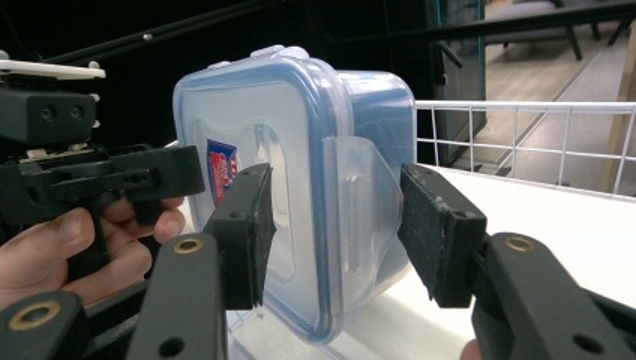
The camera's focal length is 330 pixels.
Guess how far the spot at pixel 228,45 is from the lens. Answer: Approximately 122.4 cm.
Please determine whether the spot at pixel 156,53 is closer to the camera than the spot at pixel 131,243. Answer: No
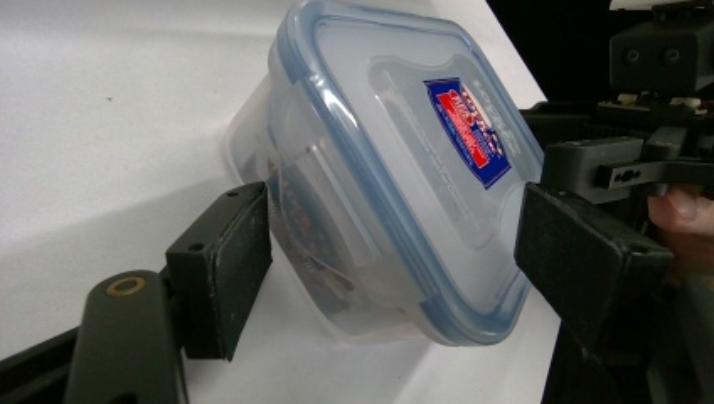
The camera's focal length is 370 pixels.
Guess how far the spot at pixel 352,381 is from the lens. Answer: Approximately 11.3 cm.
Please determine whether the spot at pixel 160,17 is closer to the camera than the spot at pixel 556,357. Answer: Yes
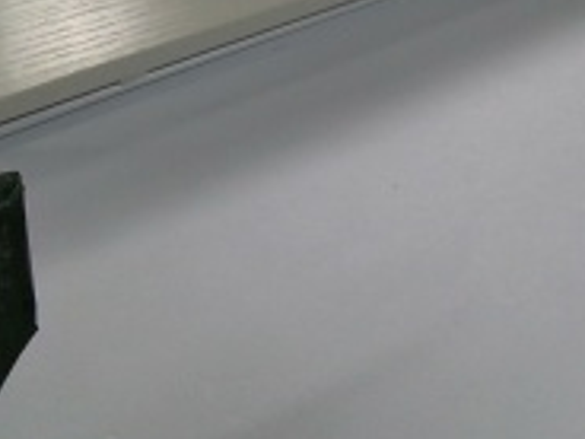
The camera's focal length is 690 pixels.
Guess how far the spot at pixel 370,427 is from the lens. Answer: Approximately 16.5 cm.
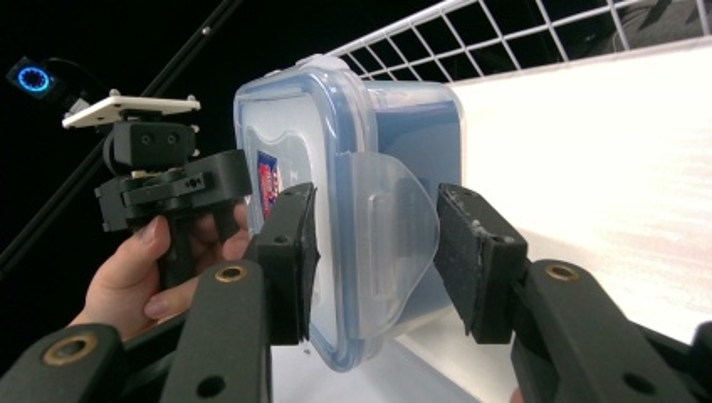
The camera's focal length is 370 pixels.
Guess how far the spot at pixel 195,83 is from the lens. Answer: Approximately 107.9 cm.
